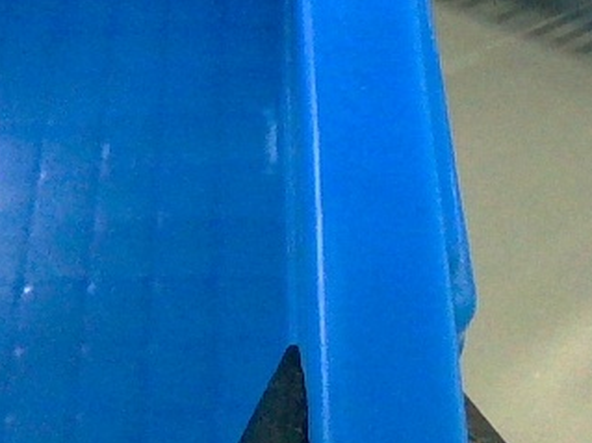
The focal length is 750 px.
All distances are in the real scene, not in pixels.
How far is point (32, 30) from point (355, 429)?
0.255 m

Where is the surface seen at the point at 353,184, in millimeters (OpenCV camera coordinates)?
(6, -4, 85)

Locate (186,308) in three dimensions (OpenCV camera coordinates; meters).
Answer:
(-0.035, 0.028, 0.241)

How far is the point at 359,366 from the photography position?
0.257 feet

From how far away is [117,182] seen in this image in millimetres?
260

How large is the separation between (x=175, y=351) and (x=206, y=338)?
0.034 feet

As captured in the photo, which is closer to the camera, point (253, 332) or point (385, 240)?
point (385, 240)

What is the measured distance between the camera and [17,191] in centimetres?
26.1

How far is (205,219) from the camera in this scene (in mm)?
252

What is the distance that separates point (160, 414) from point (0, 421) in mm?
49

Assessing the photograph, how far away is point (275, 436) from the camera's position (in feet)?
0.256

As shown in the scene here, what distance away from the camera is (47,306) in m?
0.243

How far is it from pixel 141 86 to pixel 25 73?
4.6cm

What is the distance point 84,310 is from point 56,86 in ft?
0.293

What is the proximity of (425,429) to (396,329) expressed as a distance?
0.011 meters

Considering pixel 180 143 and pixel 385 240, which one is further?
pixel 180 143

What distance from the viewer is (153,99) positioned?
272mm

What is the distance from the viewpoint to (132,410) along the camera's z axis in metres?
0.228

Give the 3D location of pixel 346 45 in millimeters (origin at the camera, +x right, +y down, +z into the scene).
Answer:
(6, -22, 93)

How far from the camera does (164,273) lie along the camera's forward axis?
0.807ft
